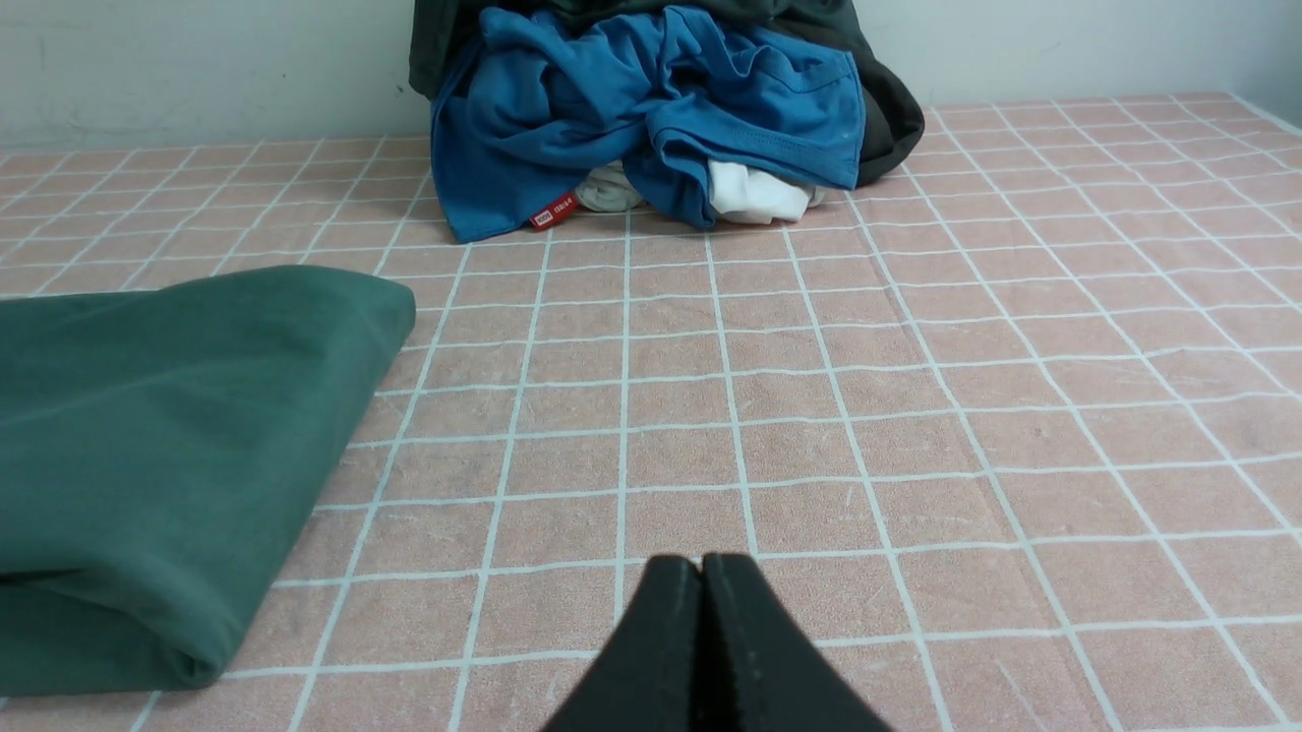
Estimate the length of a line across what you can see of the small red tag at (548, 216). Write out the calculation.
Actual span ~ 3.2 cm
Edge pixels: (534, 227), (576, 198)
Span in the image = sqrt((576 - 534)**2 + (227 - 198)**2) = 51 px
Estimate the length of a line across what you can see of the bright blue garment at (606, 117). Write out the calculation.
Actual span ~ 26.8 cm
Edge pixels: (432, 127), (863, 103)
Span in the image = sqrt((863 - 432)**2 + (127 - 103)**2) = 432 px
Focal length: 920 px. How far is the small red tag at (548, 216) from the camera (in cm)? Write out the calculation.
Depth = focal length * actual span / span in the image = 920 * 3.2 / 51 = 57.7 cm
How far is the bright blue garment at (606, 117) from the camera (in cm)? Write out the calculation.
Depth = focal length * actual span / span in the image = 920 * 26.8 / 432 = 57.1 cm
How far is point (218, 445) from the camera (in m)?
0.34
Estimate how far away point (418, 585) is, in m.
0.34
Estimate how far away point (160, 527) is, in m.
0.29
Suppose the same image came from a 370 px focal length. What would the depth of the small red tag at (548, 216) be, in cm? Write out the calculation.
Depth = focal length * actual span / span in the image = 370 * 3.2 / 51 = 23.2 cm
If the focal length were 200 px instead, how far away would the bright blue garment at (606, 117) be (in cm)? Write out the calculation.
Depth = focal length * actual span / span in the image = 200 * 26.8 / 432 = 12.4 cm
